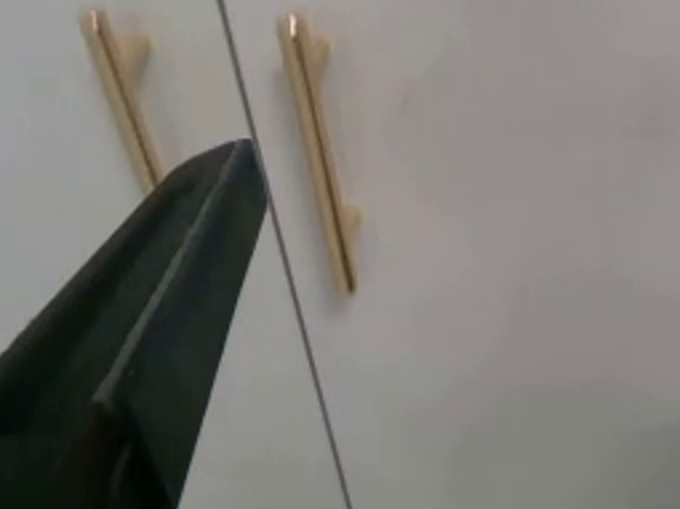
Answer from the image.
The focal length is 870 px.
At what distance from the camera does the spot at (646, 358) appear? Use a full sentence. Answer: The distance from the camera to the spot at (646, 358) is 0.450 m.
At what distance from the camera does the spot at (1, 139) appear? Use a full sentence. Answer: The distance from the camera to the spot at (1, 139) is 0.438 m.
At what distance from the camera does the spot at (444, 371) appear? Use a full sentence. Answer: The distance from the camera to the spot at (444, 371) is 0.493 m.
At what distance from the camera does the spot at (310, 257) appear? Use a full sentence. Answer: The distance from the camera to the spot at (310, 257) is 0.450 m.
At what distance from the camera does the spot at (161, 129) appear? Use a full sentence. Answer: The distance from the camera to the spot at (161, 129) is 0.411 m.
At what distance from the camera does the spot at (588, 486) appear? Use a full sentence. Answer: The distance from the camera to the spot at (588, 486) is 0.547 m.
